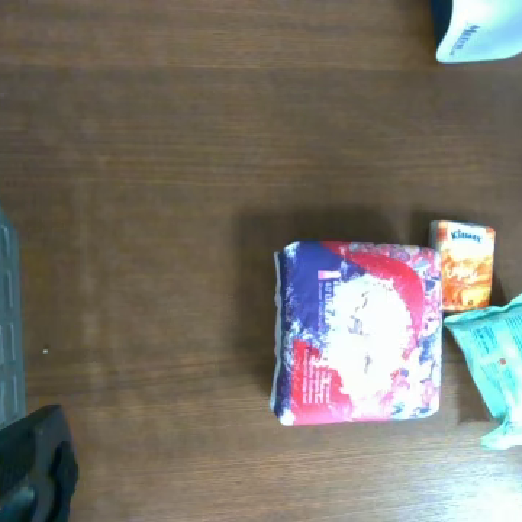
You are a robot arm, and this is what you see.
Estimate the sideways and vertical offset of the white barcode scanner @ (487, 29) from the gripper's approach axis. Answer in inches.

right by 5.9 in and up by 2.9 in

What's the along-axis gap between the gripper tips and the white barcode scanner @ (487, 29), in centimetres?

36.7 cm

